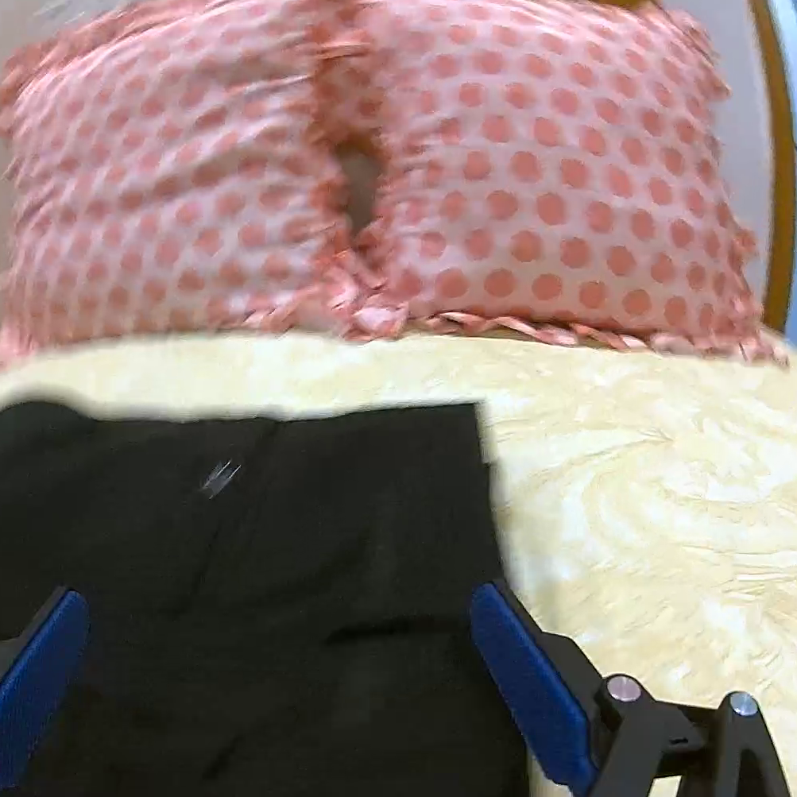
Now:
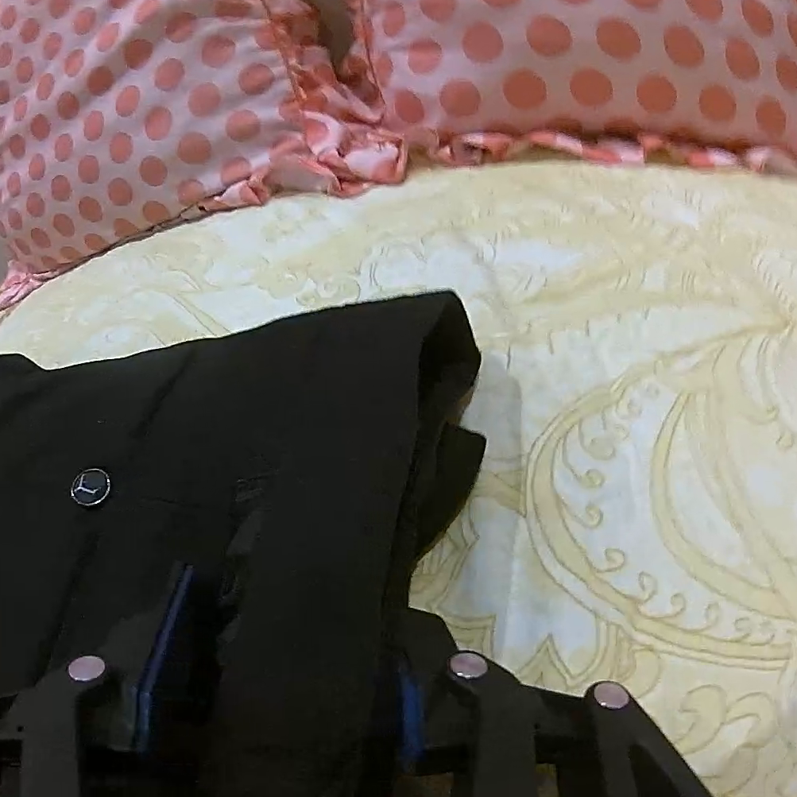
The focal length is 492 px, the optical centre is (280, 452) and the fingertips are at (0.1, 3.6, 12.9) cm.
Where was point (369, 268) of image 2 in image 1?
[387, 394]
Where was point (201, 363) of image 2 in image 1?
[286, 433]
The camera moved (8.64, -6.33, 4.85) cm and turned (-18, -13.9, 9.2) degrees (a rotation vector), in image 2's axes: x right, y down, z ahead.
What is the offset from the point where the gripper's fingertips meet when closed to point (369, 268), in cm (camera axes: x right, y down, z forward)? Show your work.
Same point in image 1: (387, 394)
Lens distortion: small
With the camera's turn undone = (387, 394) rotated by (18, 13.9, -9.2) degrees = (514, 180)
Disparity in x = 514 - 369 = 145 px
Pixels from centre = 514 - 280 = 234 px
Depth = (focal length * move right - pixels from centre * move ahead) / disparity = (492 * 8.64 - 234 * 4.85) / 145 = (4250.88 - 1134.9) / 145 = 3115.98 / 145 = 21.5 cm
Right of the camera ~ 4.1 cm
Down from the camera ~ -8.5 cm
From the fingertips = (right, down, depth) - fingertips = (4.1, -8.5, 21.5) - (0.1, 3.6, 12.9) = (4.0, -12.1, 8.6) cm
If I closed now, would that point be between the fingertips? no
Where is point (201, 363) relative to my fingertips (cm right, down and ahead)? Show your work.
Same point in image 1: (286, 433)
Lens distortion: small
With the camera's turn undone = (286, 433) rotated by (18, 13.9, -9.2) degrees = (396, 256)
Disparity in x = 396 - 201 = 195 px
Pixels from centre = 396 - 280 = 116 px
Depth = (focal length * move right - pixels from centre * move ahead) / disparity = (492 * 8.64 - 116 * 4.85) / 195 = (4250.88 - 562.6) / 195 = 3688.28 / 195 = 18.9 cm
Right of the camera = (x - centre x) * depth / focal length = (201 - 280) * 18.9 / 492 = -3.0 cm
Down from the camera = (y - centre y) * depth / focal length = (363 - 452) * 18.9 / 492 = -3.4 cm
From the fingertips = (right, down, depth) - fingertips = (-3.0, -3.4, 18.9) - (0.1, 3.6, 12.9) = (-3.1, -7.0, 6.0) cm
If I closed now, would that point be between the fingertips? no
